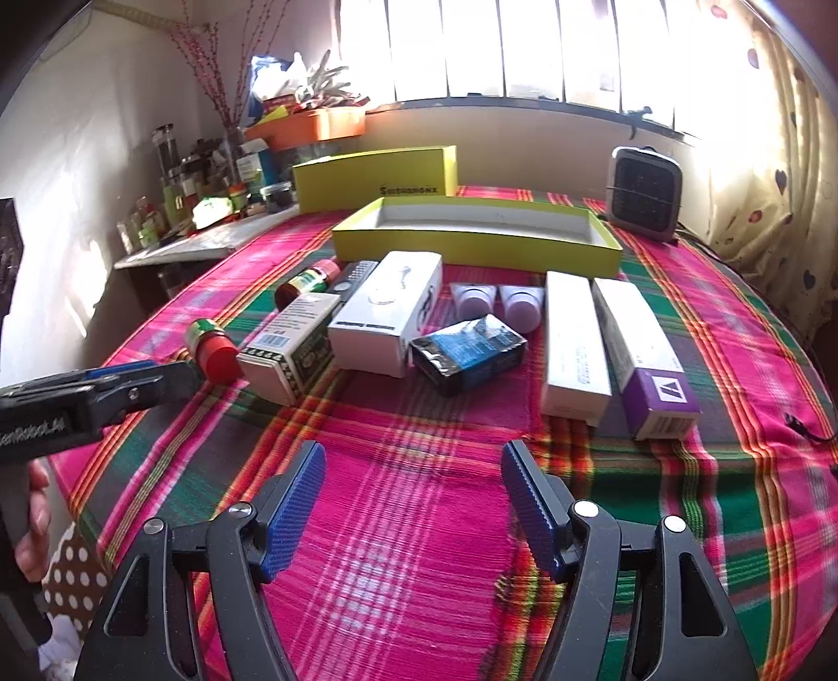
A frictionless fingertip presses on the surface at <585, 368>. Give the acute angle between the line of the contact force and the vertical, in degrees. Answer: Approx. 1 deg.
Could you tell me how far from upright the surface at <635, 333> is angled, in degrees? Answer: Approx. 89 deg.
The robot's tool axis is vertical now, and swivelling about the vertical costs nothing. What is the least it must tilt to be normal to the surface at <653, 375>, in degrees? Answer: Approx. 1 deg.
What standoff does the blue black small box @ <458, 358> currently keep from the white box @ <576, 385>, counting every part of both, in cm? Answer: Approx. 1.1 cm.
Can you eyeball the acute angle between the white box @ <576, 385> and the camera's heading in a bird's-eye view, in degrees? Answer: Approx. 21 deg.
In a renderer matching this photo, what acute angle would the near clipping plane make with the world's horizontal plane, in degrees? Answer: Approx. 53 deg.
